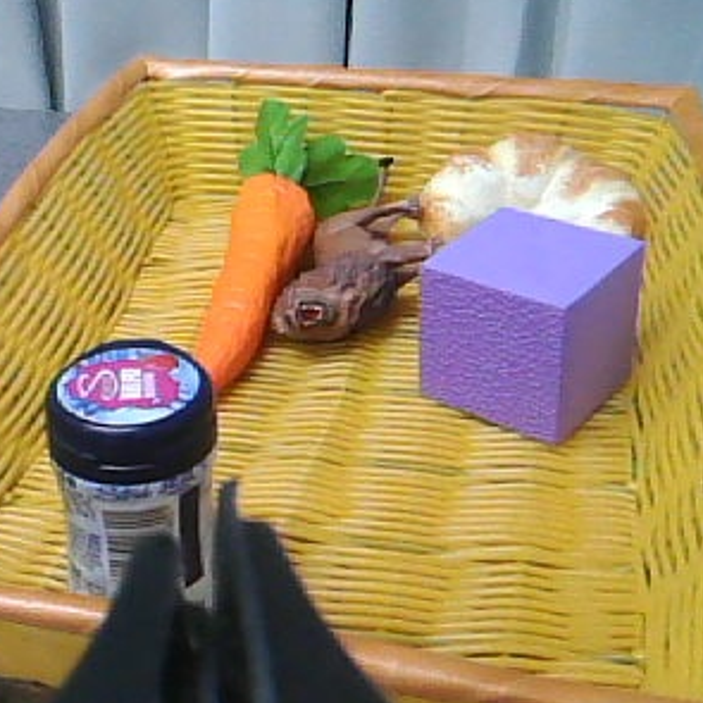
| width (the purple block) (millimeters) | 83 |
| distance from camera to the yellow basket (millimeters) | 366 |
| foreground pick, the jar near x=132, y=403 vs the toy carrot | jar |
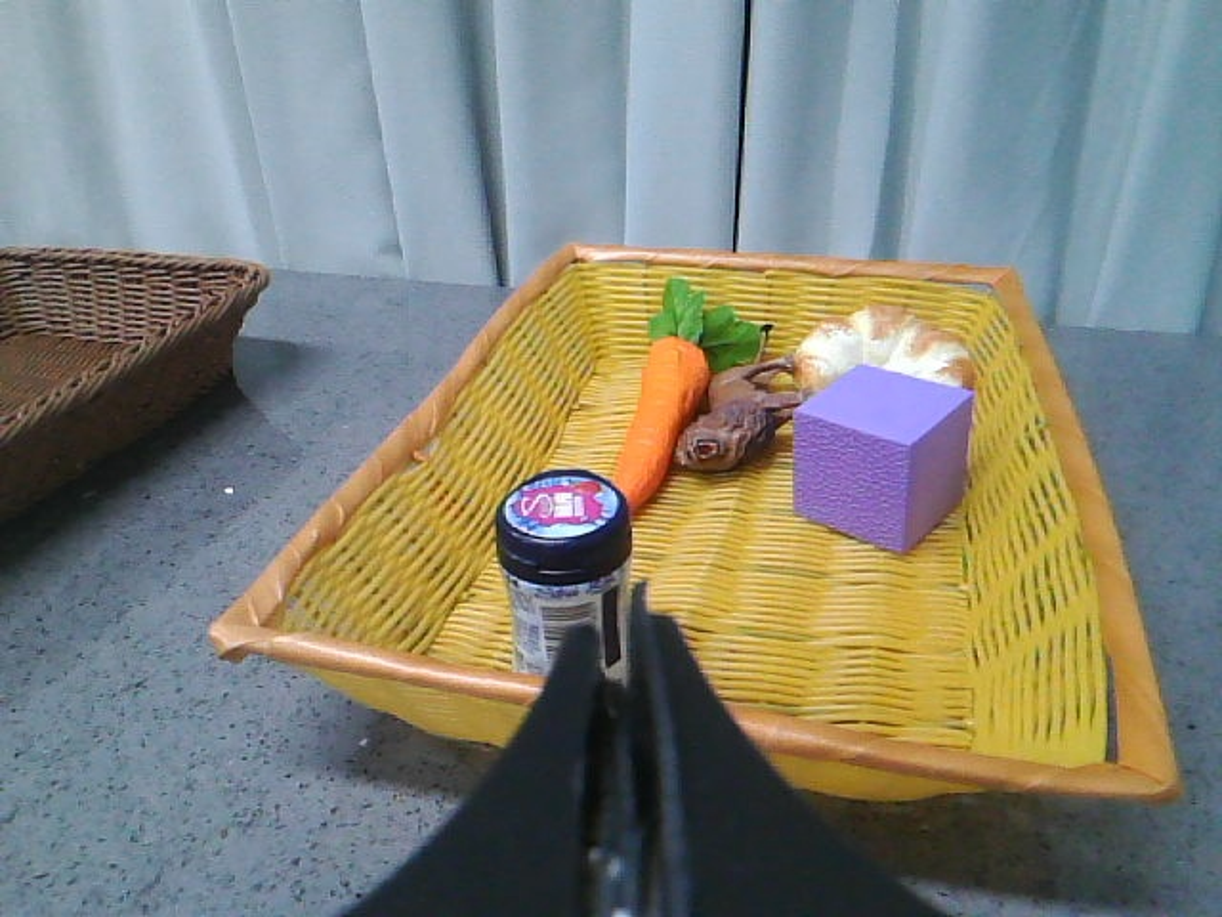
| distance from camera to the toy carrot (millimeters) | 567 |
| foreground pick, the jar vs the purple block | jar |
